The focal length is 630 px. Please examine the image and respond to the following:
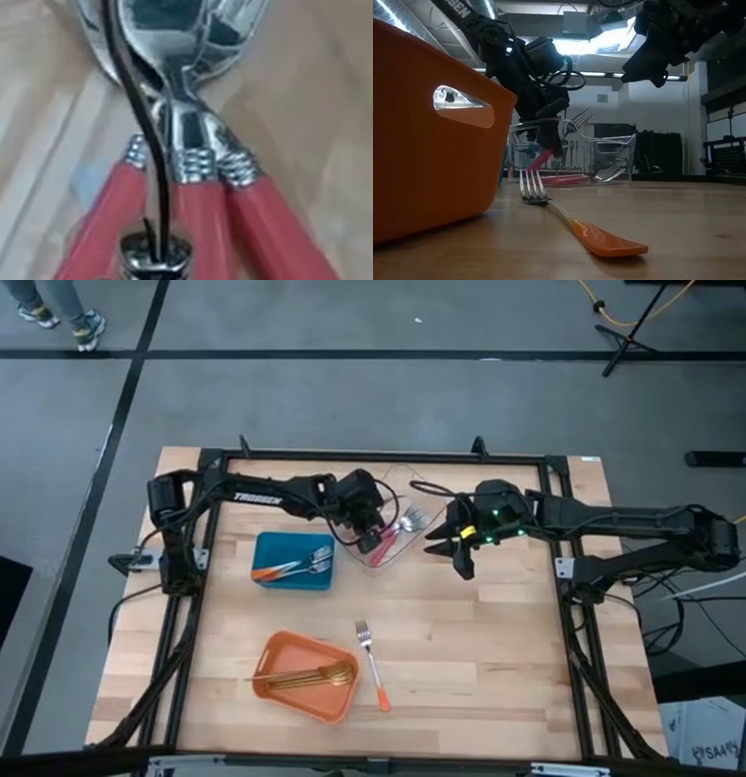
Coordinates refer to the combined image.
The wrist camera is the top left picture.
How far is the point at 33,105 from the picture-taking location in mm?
176

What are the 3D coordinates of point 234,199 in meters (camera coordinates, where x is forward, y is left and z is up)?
(0.165, -0.011, -0.015)

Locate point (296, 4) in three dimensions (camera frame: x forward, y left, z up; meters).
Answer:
(0.205, -0.032, 0.041)

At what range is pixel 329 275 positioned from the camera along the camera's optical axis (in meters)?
0.163

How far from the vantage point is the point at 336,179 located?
0.615 feet

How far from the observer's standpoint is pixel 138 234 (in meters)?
0.081

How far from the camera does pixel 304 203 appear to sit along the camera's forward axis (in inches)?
7.20

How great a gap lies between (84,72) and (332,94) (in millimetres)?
73

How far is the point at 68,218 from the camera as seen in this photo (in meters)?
0.166

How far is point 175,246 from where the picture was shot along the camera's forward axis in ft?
0.266

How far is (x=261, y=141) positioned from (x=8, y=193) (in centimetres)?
7.3

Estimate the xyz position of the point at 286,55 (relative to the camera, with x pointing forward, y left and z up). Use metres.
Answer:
(0.198, -0.028, 0.025)

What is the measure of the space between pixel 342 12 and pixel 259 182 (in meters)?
0.069

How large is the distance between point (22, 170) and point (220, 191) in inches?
2.12

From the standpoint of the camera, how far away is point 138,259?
0.078 m

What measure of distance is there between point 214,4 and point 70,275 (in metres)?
0.084

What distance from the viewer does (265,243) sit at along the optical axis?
0.163 m
